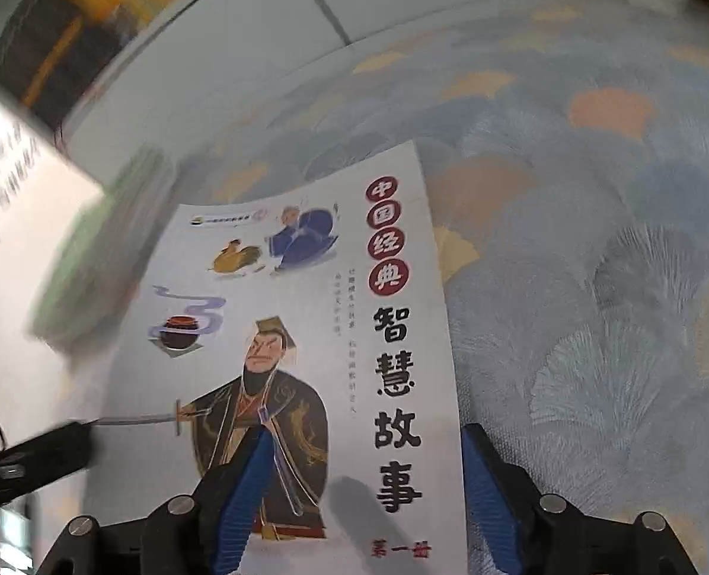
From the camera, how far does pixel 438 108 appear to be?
21.6cm

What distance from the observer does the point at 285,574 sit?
0.353ft

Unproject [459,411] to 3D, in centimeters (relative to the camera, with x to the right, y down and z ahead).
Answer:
(3.6, 4.2, 11.7)

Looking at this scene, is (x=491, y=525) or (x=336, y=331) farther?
(x=336, y=331)

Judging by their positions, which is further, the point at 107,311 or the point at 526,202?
the point at 107,311

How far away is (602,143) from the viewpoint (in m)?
0.142

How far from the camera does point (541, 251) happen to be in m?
0.133

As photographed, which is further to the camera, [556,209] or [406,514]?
[556,209]

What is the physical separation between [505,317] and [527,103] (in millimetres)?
142

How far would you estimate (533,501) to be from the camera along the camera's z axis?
0.215 feet

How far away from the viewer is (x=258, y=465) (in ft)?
0.300

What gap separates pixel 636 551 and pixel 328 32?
50.2cm

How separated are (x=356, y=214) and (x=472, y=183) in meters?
0.063

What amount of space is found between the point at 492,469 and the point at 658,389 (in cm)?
6.7

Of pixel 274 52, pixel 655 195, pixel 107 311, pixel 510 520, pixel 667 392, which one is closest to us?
pixel 510 520

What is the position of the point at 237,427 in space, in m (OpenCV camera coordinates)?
(-0.055, 0.063, 0.155)

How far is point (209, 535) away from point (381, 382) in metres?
0.088

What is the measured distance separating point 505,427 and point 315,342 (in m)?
0.089

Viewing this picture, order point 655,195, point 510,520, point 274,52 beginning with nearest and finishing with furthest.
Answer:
point 510,520, point 655,195, point 274,52

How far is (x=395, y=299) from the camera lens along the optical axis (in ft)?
0.505

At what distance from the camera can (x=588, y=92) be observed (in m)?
0.167

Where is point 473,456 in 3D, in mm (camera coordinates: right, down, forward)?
(33, 46, 91)

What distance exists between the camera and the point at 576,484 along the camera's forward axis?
8.6 centimetres
